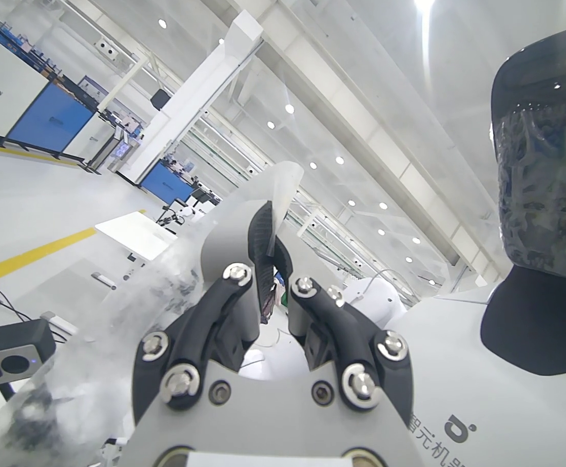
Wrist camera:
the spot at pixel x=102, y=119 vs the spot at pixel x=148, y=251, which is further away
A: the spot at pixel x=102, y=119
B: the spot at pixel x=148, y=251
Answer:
A: the spot at pixel x=102, y=119
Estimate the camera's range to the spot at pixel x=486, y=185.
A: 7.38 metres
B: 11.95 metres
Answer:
A: 7.38 metres
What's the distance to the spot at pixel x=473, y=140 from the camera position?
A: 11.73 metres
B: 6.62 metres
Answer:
B: 6.62 metres
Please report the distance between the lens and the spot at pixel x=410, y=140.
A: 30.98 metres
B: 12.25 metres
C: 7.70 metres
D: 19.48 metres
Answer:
C: 7.70 metres
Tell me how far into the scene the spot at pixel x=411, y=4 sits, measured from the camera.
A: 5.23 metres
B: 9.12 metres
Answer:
A: 5.23 metres
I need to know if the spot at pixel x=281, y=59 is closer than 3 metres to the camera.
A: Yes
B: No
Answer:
B: No
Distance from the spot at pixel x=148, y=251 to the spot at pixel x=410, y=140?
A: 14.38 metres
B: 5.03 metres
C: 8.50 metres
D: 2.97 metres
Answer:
C: 8.50 metres
